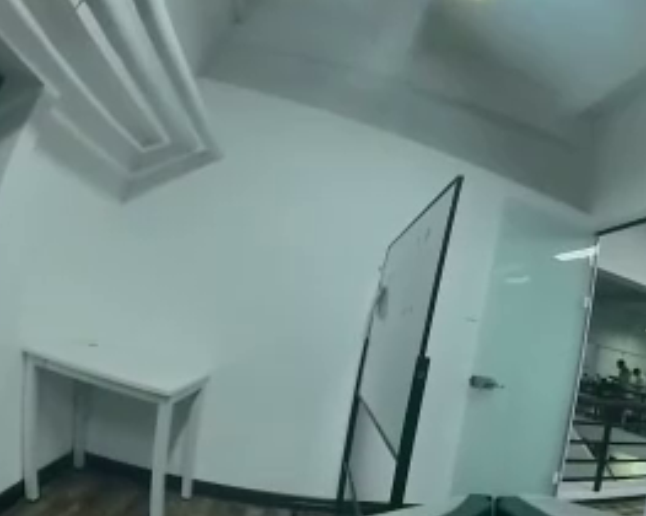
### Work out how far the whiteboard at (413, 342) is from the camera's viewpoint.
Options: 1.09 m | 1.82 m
1.09 m

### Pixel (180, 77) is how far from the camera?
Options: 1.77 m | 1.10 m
1.77 m

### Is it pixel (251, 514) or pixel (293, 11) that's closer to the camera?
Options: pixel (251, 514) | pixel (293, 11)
pixel (251, 514)

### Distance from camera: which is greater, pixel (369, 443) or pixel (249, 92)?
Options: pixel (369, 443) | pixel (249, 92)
pixel (249, 92)

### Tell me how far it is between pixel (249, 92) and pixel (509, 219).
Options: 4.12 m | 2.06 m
2.06 m

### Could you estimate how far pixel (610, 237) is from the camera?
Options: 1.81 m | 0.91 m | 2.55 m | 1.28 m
2.55 m

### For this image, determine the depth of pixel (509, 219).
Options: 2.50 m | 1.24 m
2.50 m

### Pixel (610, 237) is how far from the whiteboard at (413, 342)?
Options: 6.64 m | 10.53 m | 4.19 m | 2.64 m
2.64 m

